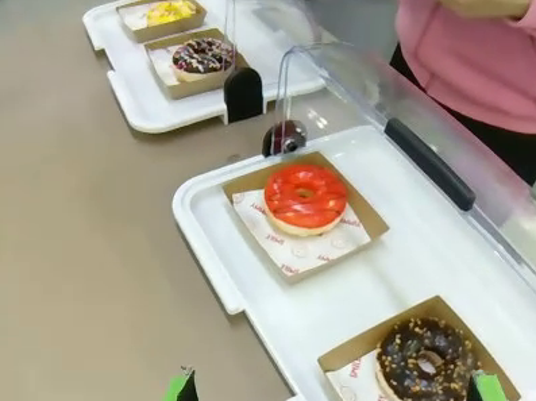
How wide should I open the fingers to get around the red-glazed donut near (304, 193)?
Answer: 8.7 cm
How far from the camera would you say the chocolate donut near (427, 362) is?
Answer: 43.0 cm
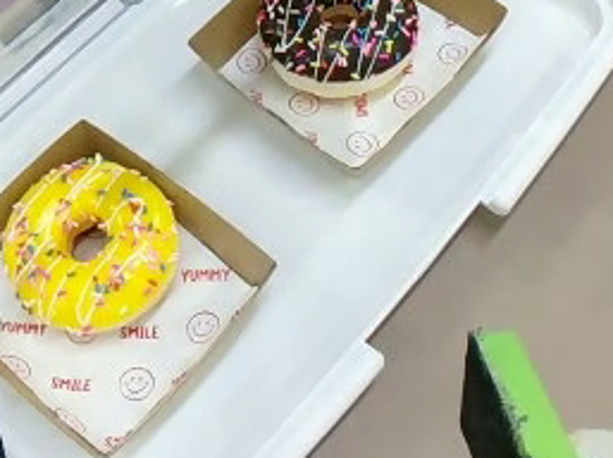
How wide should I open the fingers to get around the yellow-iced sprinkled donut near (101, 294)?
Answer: 9.0 cm
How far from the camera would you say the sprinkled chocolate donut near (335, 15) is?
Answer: 48.7 cm
